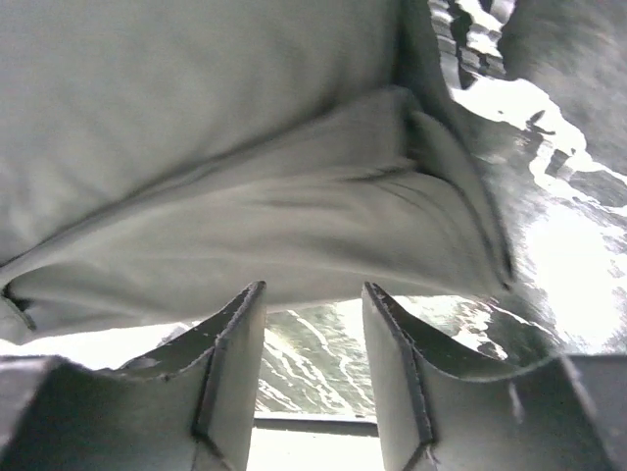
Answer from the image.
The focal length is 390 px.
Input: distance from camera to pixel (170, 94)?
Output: Around 16.7cm.
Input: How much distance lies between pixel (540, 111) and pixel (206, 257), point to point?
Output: Around 18.8cm.
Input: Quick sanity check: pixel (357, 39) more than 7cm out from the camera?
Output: Yes.
